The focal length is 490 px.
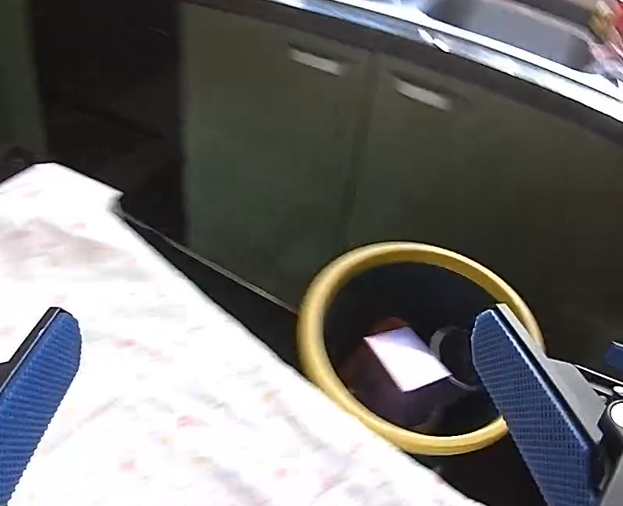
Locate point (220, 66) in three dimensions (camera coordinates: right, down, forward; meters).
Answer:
(-0.170, -0.352, 0.859)

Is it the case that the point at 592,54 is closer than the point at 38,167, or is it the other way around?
the point at 38,167

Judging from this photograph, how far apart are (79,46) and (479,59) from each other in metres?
0.95

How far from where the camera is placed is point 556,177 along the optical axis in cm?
66.7

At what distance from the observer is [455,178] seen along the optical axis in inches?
29.87

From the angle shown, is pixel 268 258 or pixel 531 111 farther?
pixel 268 258

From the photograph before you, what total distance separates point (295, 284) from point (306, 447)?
2.741 feet

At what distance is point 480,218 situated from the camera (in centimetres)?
78.0

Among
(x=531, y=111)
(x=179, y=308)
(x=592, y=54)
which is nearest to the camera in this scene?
(x=179, y=308)

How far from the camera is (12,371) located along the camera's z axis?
79mm

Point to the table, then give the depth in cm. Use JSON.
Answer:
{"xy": [197, 450], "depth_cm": 28.5}

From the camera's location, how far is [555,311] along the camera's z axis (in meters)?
0.81

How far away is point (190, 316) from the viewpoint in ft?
1.18

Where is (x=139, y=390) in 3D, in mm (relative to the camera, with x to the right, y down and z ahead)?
(-114, 97, 307)

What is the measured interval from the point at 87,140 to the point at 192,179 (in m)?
0.41

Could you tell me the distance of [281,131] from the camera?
34.80 inches

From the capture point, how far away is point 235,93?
88.1 cm

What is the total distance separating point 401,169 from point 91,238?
0.55m
